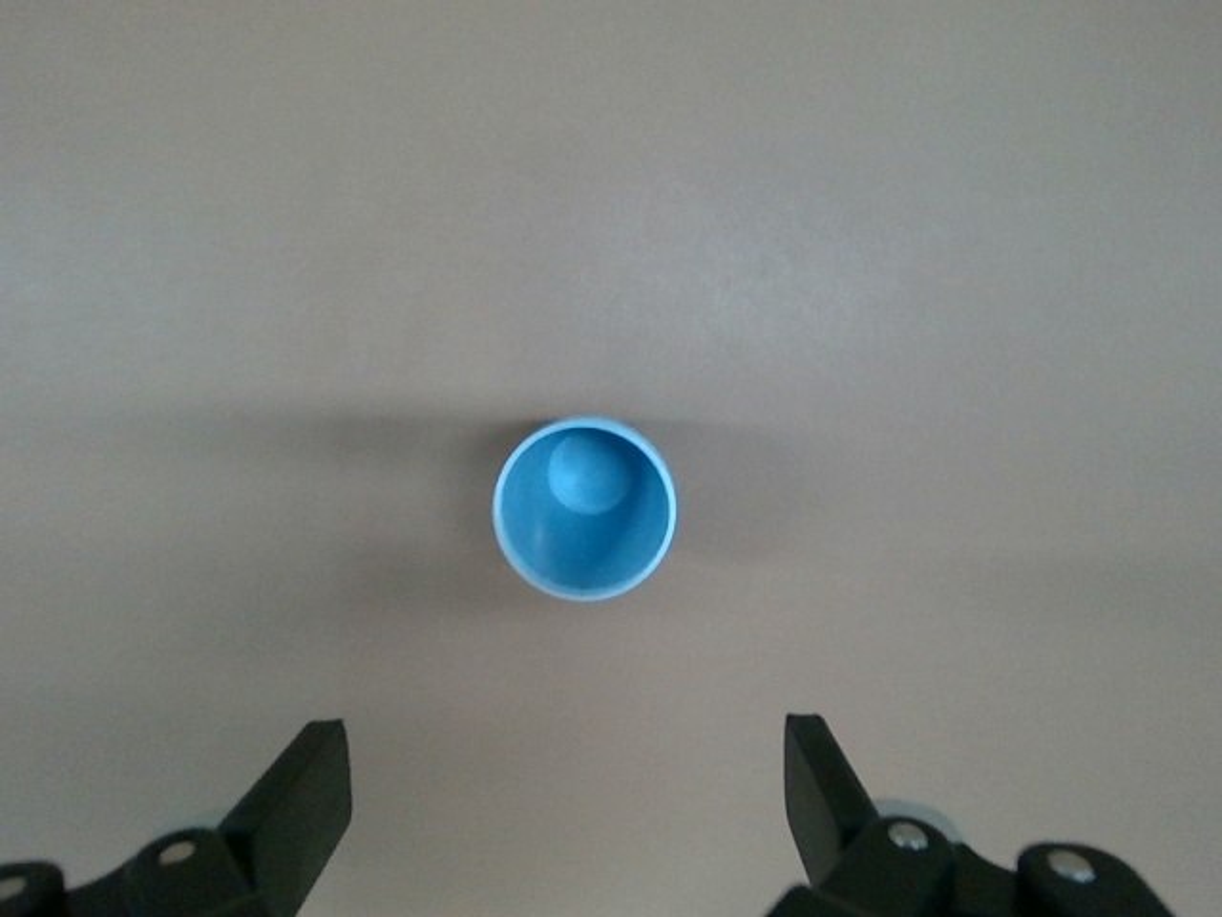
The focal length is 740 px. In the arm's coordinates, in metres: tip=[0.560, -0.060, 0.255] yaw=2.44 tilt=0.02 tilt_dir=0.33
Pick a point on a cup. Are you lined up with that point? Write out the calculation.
Cup: at (583, 501)
Where the gripper would land: (597, 510)
Error right in the image ≈ -0.008 m
Error up in the image ≈ 0.004 m
Image right, in the arm's axes = (cos(yaw), sin(yaw)) = (cos(2.44), sin(2.44)) = (-0.764, 0.645)
Image up, in the arm's axes = (-sin(yaw), cos(yaw)) = (-0.645, -0.764)
Move = error right × image right + error up × image up = -0.008 × (-0.764, 0.645) + 0.004 × (-0.645, -0.764) = (0.004, -0.008) m
Target = tip + move = (0.560, -0.060) + (0.004, -0.008) = (0.564, -0.068) m
Distance to move = √(0.004² + (-0.008)²) = 0.009 m
Lined up (within 0.02 m)? 0.009 < 0.02, so yes
